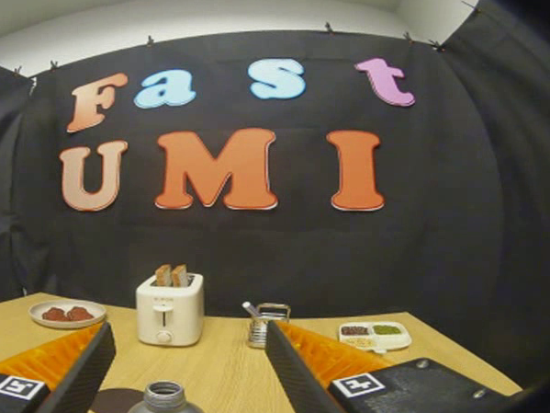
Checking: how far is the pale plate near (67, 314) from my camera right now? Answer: I'd say 26.1in.
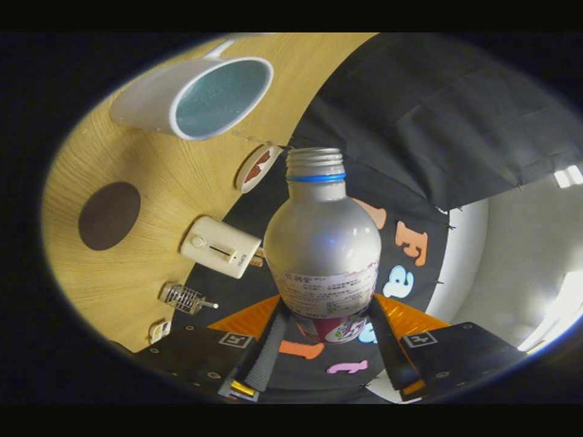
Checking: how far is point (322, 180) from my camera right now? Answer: I'd say 3.5in.
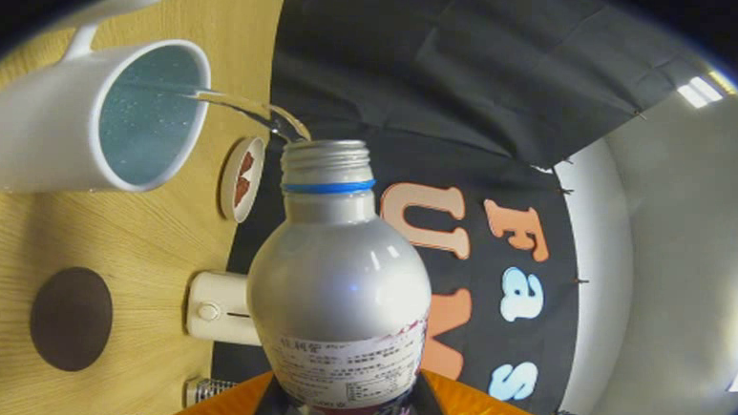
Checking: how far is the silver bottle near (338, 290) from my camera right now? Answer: I'd say 3.3in.
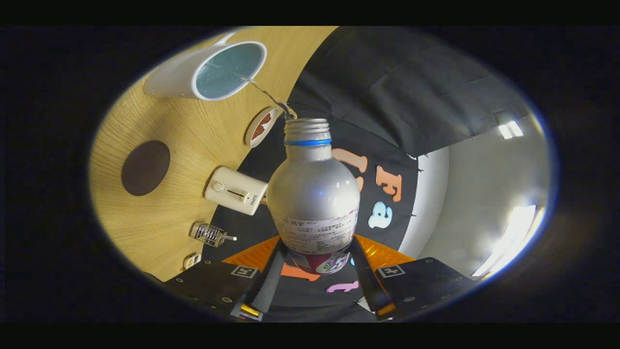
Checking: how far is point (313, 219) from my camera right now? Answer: I'd say 3.6in.
